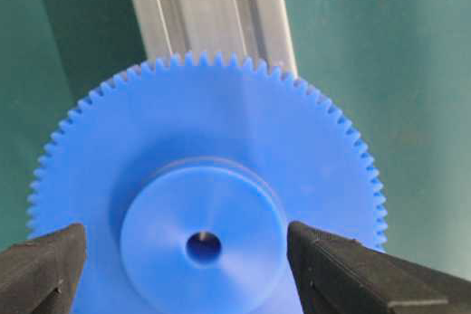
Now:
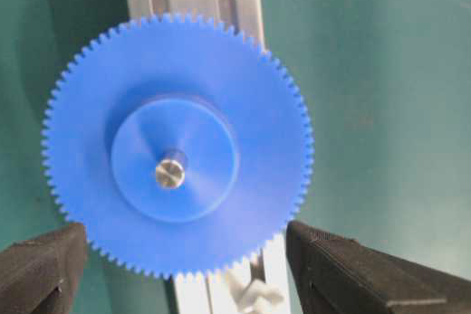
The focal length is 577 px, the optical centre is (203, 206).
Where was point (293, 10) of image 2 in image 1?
[324, 24]
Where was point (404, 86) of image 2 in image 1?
[456, 95]
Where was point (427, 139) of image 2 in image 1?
out of view
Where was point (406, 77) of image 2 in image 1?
[458, 85]
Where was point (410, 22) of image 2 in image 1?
[458, 24]
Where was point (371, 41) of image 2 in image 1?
[416, 49]
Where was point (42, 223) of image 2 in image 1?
hidden
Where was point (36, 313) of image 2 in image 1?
on the gripper
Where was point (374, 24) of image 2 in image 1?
[417, 31]
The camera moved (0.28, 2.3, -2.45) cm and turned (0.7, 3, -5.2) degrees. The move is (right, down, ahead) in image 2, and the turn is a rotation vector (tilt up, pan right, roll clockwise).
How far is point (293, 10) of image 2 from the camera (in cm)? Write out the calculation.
Match in image 1: (324, 24)
Lens distortion: small
With the camera's turn undone = (324, 24) rotated by (-0.7, -3, 5.2) degrees = (308, 44)
Shift in y = 44 − 10 = 34 px
Pixels from centre = 44 − 206 = -162 px
Depth = (focal length × move down − pixels from centre × move ahead) ÷ shift = (577 × 2.3 − (-162) × (-2.45)) ÷ 34 = (1327.1 − 396.9) ÷ 34 = 930.2 ÷ 34 = 27.4 cm
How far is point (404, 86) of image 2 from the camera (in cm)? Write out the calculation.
Match in image 1: (456, 95)
Lens distortion: small
With the camera's turn undone = (456, 95) rotated by (-0.7, -3, 5.2) degrees = (429, 126)
Shift in y = 126 − 86 = 40 px
Pixels from centre = 126 − 206 = -80 px
Depth = (focal length × move down − pixels from centre × move ahead) ÷ shift = (577 × 2.3 − (-80) × (-2.45)) ÷ 40 = (1327.1 − 196) ÷ 40 = 1131.1 ÷ 40 = 28.3 cm
